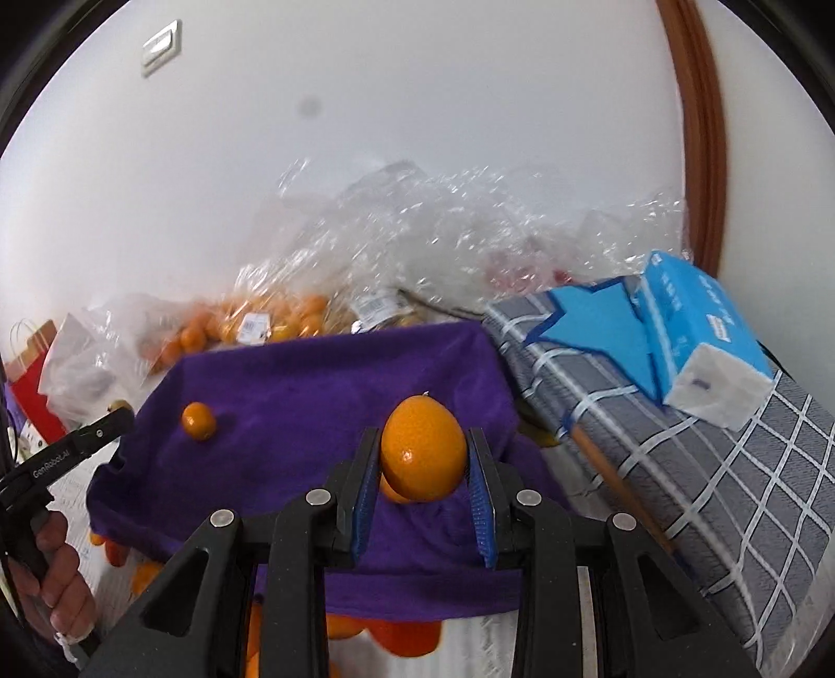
A tray lid slides in from the camera's right side. Which is hidden first: the small orange at (199,420) or the blue tissue pack at (700,339)?
=> The blue tissue pack.
Suppose the small orange at (199,420) and the large orange at (423,454) swapped spots. In the image, which side of the large orange at (423,454) would the small orange at (199,420) then be on: left or right?
=> Right.
Suppose the large orange at (423,454) gets packed so it sits right over the blue tissue pack at (700,339). In the photo, does the large orange at (423,454) move left or right?
=> Right.
Treating the picture as a map oriented with south at the top, which is further south: the blue tissue pack at (700,339) or the large orange at (423,454)?
=> The blue tissue pack.
If you cropped rows off the bottom of the photo one at a time, which of the large orange at (423,454) or the blue tissue pack at (700,339) would disappear first?
=> The large orange.
